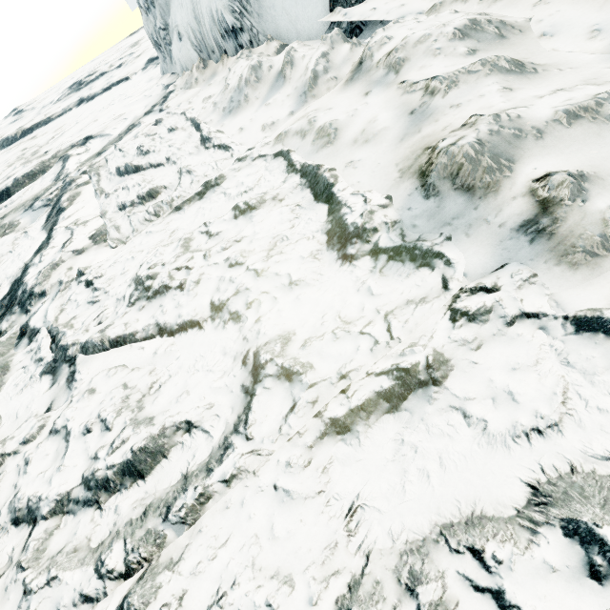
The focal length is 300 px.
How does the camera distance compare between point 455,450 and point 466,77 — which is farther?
point 466,77

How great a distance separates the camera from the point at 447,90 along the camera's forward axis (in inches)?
206

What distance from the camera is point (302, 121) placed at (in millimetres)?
7113

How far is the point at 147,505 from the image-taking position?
367cm

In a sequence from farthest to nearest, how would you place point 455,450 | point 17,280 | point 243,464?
point 17,280 > point 243,464 > point 455,450

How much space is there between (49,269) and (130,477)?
20.9ft

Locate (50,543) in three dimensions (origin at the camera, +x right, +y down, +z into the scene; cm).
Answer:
(-322, 302, 385)

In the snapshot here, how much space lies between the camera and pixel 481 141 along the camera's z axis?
409 centimetres

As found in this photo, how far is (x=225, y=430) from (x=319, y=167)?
198 inches

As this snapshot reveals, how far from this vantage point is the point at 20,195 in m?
12.9

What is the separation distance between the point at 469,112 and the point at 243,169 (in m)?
4.82

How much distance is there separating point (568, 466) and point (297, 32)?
46.2 feet

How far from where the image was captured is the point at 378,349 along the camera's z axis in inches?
148

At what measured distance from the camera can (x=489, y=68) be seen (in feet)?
16.4

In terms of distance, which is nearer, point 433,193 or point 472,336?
point 472,336

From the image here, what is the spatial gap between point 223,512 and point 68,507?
2387 mm

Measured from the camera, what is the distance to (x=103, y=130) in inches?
547

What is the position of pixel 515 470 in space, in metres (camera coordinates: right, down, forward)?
(1.89, 1.49, 2.75)

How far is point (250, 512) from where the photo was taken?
3242mm

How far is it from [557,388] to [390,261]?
2.39 metres

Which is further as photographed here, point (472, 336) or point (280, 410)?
point (280, 410)

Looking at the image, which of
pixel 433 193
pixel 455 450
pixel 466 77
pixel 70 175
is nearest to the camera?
pixel 455 450

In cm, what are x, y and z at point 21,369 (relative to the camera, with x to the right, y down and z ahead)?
(-573, 130, 617)
